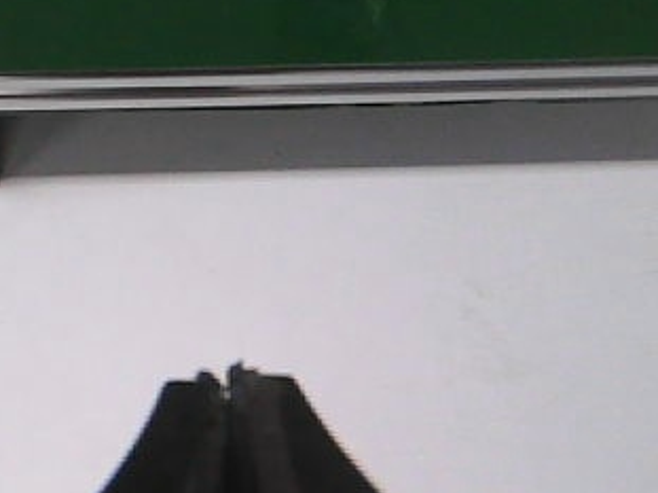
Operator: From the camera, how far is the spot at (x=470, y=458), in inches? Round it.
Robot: 14 inches.
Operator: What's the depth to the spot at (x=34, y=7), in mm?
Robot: 309 millimeters.
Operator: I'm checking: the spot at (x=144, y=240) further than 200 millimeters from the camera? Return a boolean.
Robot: True
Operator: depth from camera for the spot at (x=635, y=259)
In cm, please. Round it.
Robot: 39 centimeters.
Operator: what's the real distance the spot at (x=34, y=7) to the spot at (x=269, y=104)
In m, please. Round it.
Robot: 0.08 meters.
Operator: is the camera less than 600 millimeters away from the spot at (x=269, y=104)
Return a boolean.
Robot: True
